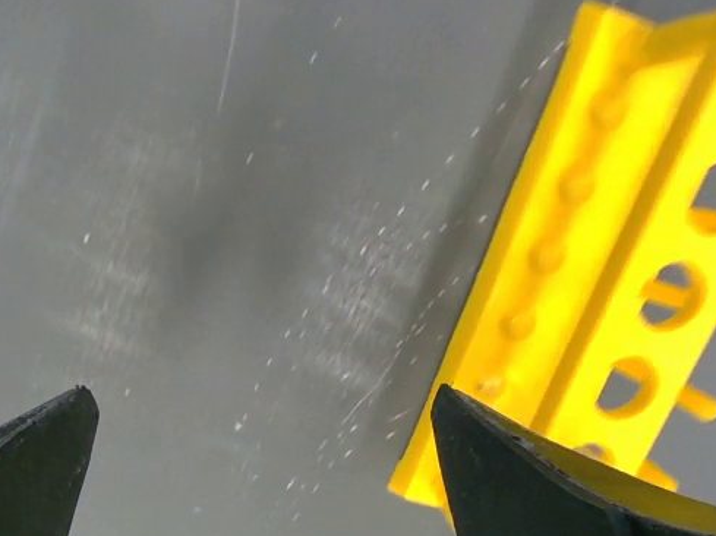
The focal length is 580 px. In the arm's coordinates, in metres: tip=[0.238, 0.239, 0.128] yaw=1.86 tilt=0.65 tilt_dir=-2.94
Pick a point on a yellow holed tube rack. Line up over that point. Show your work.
Yellow holed tube rack: pixel (647, 110)
Spot straight below the gripper: (251, 310)
Error right in the image ≈ 0.160 m
Error up in the image ≈ 0.086 m
Image right, in the arm's axes = (cos(yaw), sin(yaw)) = (cos(1.86), sin(1.86)) = (-0.285, 0.958)
Image up, in the arm's axes = (-sin(yaw), cos(yaw)) = (-0.958, -0.285)
Move = error right · image right + error up · image up = 0.160 · (-0.285, 0.958) + 0.086 · (-0.958, -0.285) = (-0.128, 0.129) m
Target = tip + move = (0.238, 0.239) + (-0.128, 0.129) = (0.110, 0.368) m
Distance to move = √((-0.128)² + 0.129²) = 0.182 m
Lined up before the move (within 0.02 m)? 0.182 ≥ 0.02, so no
